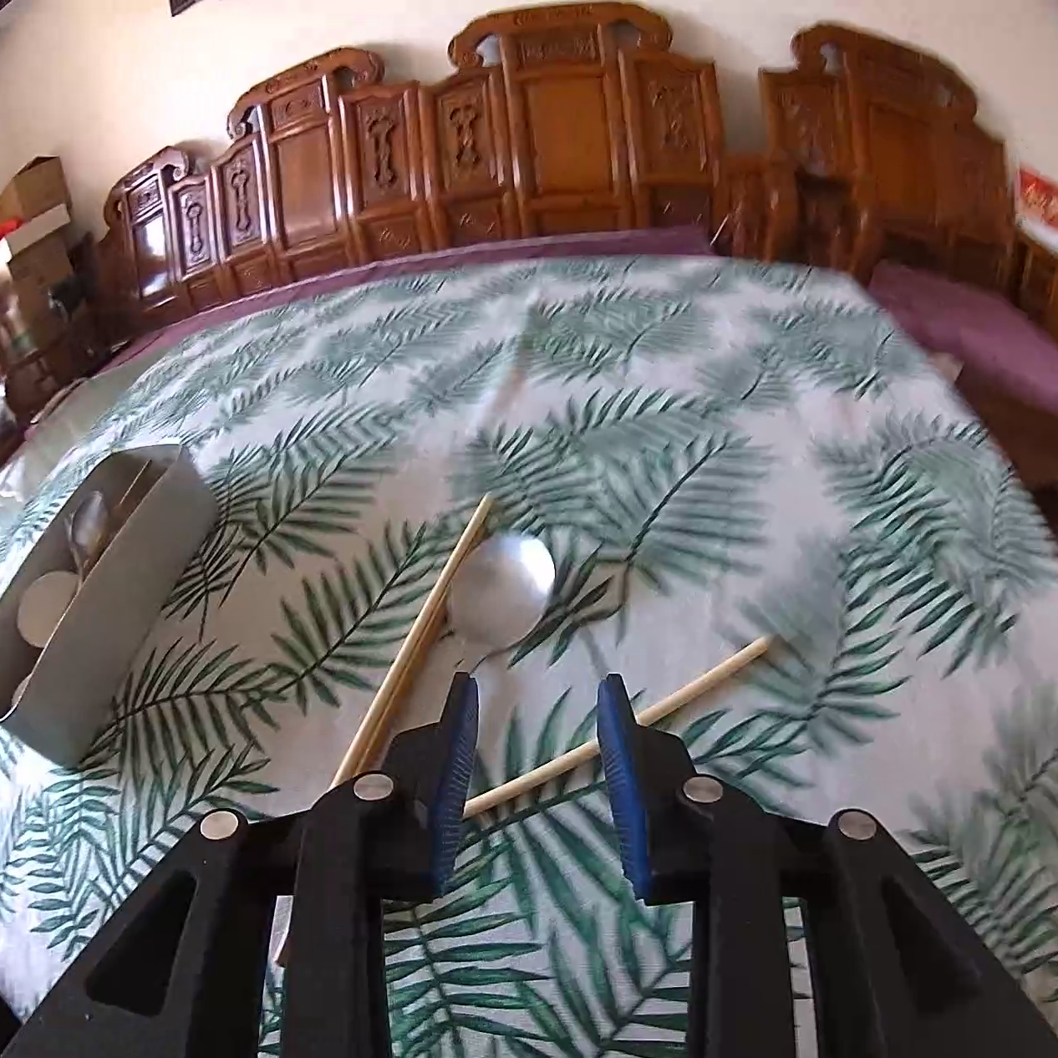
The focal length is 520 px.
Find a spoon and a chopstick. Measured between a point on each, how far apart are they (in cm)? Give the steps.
Spoon: pixel (505, 578), depth ~ 21.5 cm
Chopstick: pixel (570, 760), depth ~ 16.8 cm
Difference across the image ~ 6.6 cm
Depth difference = 21.5 - 16.8 = 4.7 cm
Straight-line distance = sqrt(difference across the image**2 + depth difference**2) = sqrt(6.6**2 + 4.7**2) = 8.1 cm
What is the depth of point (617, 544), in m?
0.23
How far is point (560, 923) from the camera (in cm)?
13.3
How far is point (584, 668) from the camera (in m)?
0.19
